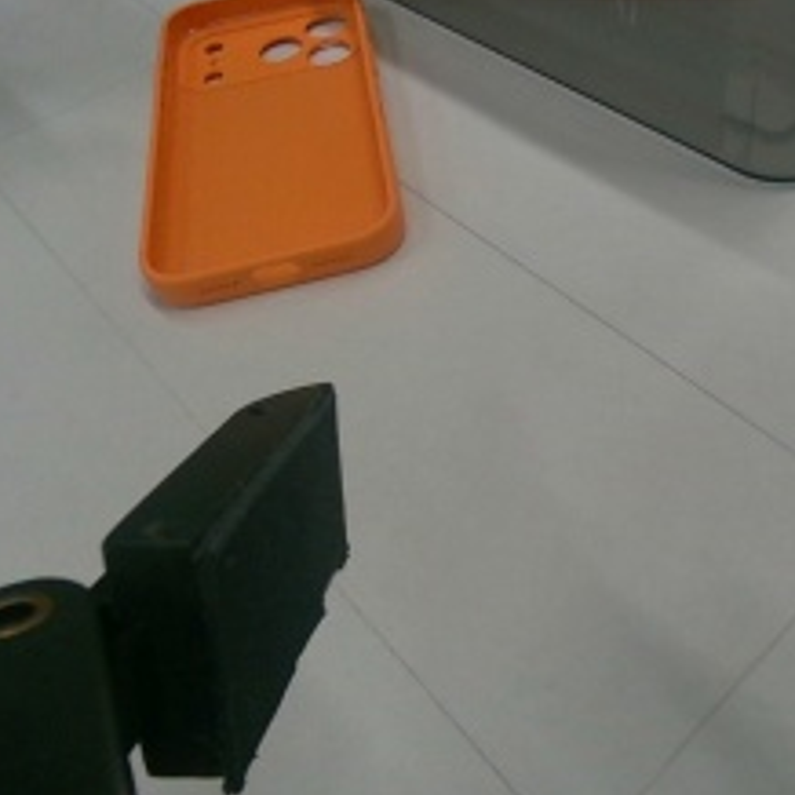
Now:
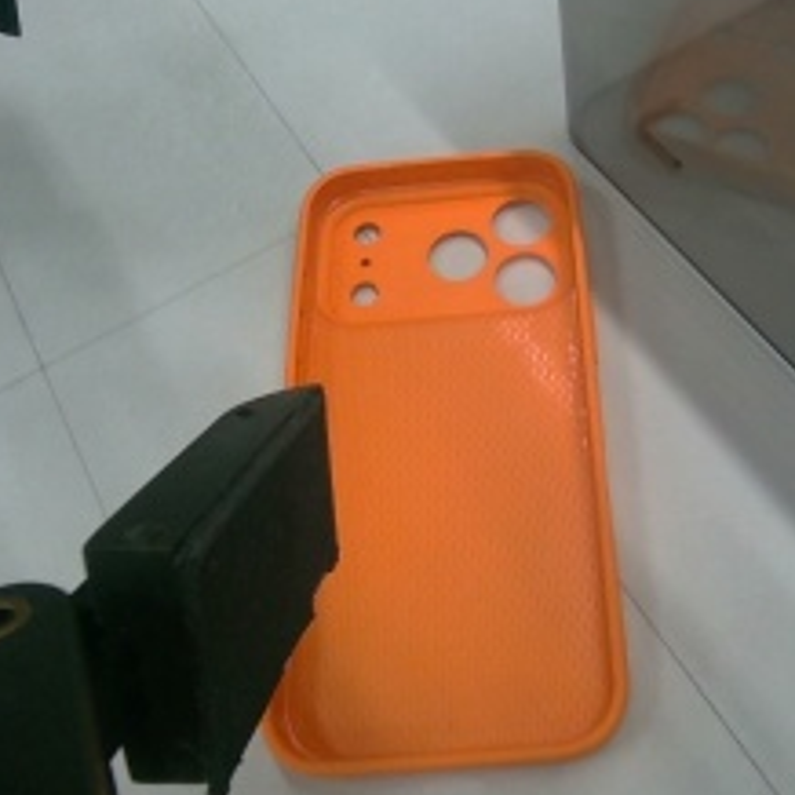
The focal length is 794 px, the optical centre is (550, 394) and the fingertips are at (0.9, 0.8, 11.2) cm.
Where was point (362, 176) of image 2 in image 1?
[204, 9]
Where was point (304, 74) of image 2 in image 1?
out of view
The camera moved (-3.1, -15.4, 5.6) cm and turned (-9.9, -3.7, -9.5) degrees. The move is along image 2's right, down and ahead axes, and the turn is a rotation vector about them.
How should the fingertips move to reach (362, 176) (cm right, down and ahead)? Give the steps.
Match in image 1: (204, 9)
Lens distortion: small
Corrected for the turn = (204, 9) rotated by (9.9, 3.7, 9.5) degrees = (313, -220)
Disparity in y = -220 - 176 = -396 px
Pixels from centre = -220 - 394 = -614 px
Depth = (focal length × move down - pixels from centre × move ahead) / disparity = (794 × (-15.4) - (-614) × 5.6) / (-396) = (-12227.6 - (-3438.4)) / (-396) = -8789.2 / (-396) = 22.2 cm
Right of the camera = (x - centre x) × depth / focal length = (362 - 550) × 22.2 / 794 = -5.3 cm
Down from the camera = (y - centre y) × depth / focal length = (176 - 394) × 22.2 / 794 = -6.1 cm
From the fingertips = (right, down, depth) - fingertips = (-5.3, -6.1, 22.2) - (0.9, 0.8, 11.2) = (-6.2, -6.9, 11.0) cm
Would closing now pinch that exact spot? no
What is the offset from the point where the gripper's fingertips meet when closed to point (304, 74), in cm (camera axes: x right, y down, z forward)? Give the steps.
Match in image 1: out of view, so can't triangulate
Depth by eye ≈ 25.6 cm
Right of the camera = (x - centre x) × depth / focal length = (304 - 550) × 25.6 / 794 = -7.9 cm
Down from the camera = (y - centre y) × depth / focal length = (74 - 394) × 25.6 / 794 = -10.3 cm
From the fingertips = (right, down, depth) - fingertips = (-7.9, -10.3, 25.6) - (0.9, 0.8, 11.2) = (-8.8, -11.1, 14.4) cm
Would closing now pinch that exact spot? no
